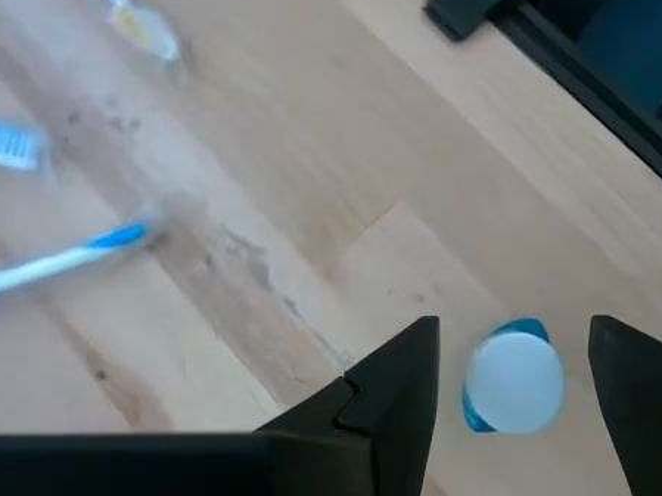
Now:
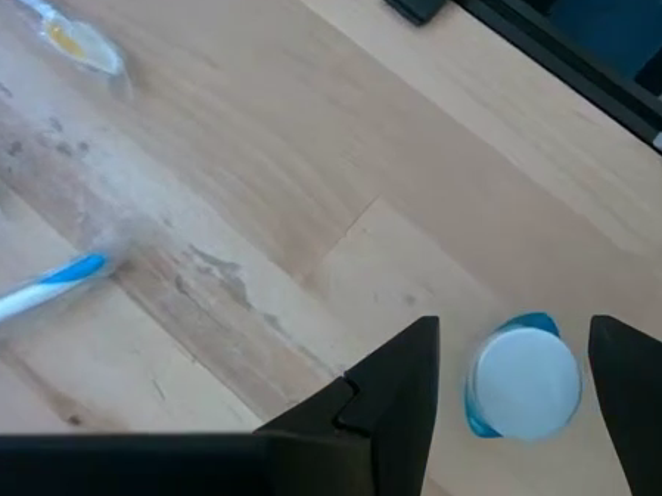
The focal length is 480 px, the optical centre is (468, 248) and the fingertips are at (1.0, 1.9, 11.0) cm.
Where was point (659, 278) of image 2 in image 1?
[655, 301]
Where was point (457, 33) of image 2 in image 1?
[491, 52]
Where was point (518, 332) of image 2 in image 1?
[512, 336]
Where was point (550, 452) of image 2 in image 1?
[540, 452]
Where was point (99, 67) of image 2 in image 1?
[157, 52]
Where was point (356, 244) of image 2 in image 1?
[373, 240]
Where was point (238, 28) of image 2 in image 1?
[286, 27]
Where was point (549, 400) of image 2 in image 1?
[537, 400]
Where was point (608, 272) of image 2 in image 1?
[606, 290]
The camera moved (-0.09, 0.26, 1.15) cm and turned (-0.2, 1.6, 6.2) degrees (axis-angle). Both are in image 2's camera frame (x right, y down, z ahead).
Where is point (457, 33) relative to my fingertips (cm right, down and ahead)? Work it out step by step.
Match in image 1: (491, 52)
Lens distortion: small
Corrected for the turn = (491, 52) rotated by (0.2, -1.6, -6.2) degrees = (456, 49)
Shift in y = 49 − 33 = 16 px
Pixels from centre = 49 − 248 = -199 px
Depth = (focal length × move down − pixels from centre × move ahead) ÷ shift = (480 × 0.26 − (-199) × 1.15) ÷ 16 = (124.8 − (-228.85)) ÷ 16 = 353.65 ÷ 16 = 22.1 cm
Right of the camera = (x − centre x) × depth ÷ focal length = (457 − 468) × 22.1 ÷ 480 = -0.5 cm
Down from the camera = (y − centre y) × depth ÷ focal length = (33 − 248) × 22.1 ÷ 480 = -9.9 cm
From the fingertips = (right, down, depth) − fingertips = (-0.5, -9.9, 22.1) − (1.0, 1.9, 11.0) = (-1.5, -11.8, 11.1) cm
Between the fingers? no
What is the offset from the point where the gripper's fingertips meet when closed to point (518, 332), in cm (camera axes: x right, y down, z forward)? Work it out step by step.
Match in image 1: (512, 336)
Lens distortion: small
Corrected for the turn = (512, 336) rotated by (0.2, -1.6, -6.2) degrees = (508, 330)
Shift in x = 508 − 518 = -10 px
Pixels from centre = 508 − 468 = 40 px
Depth = (focal length × move right − pixels from centre × move ahead) ÷ shift = (480 × (-0.09) − 40 × 1.15) ÷ (-10) = (-43.2 − 46) ÷ (-10) = -89.2 ÷ (-10) = 8.9 cm
Right of the camera = (x − centre x) × depth ÷ focal length = (518 − 468) × 8.9 ÷ 480 = 0.9 cm
Down from the camera = (y − centre y) × depth ÷ focal length = (332 − 248) × 8.9 ÷ 480 = 1.6 cm
From the fingertips = (right, down, depth) − fingertips = (0.9, 1.6, 8.9) − (1.0, 1.9, 11.0) = (-0.1, -0.3, -2.1) cm
Between the fingers? maybe
